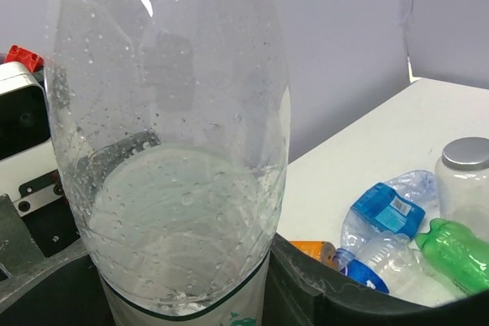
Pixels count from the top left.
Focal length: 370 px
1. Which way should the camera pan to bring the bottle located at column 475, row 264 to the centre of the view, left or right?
right
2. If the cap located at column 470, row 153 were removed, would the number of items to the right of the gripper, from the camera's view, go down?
yes
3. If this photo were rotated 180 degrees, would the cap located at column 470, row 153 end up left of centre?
yes
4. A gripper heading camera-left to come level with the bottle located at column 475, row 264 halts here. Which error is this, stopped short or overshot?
overshot
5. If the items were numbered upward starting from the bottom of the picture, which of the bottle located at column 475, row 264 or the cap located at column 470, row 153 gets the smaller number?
the bottle
